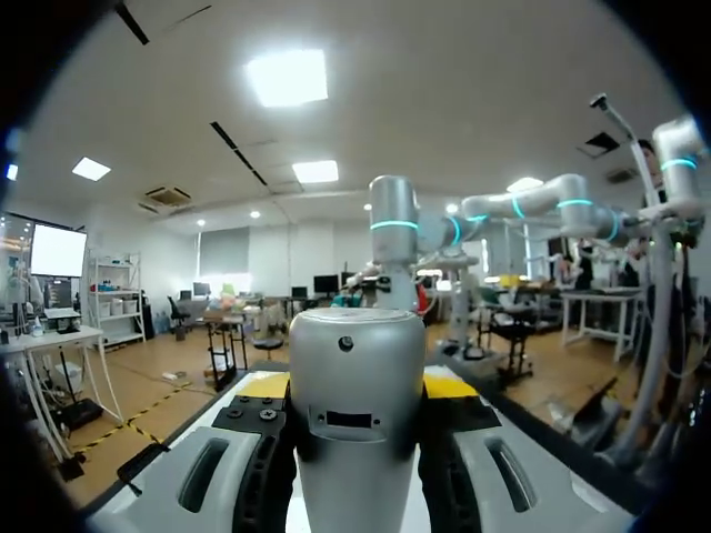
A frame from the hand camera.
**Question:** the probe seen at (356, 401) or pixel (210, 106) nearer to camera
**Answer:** probe seen at (356, 401)

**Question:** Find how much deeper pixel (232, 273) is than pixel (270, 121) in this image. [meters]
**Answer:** 2.73

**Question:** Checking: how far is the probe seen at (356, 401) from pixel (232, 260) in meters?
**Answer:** 5.37

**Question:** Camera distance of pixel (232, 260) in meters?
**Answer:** 4.63

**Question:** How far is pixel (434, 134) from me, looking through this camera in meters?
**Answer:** 2.30

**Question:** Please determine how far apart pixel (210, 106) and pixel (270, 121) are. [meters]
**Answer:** 0.67

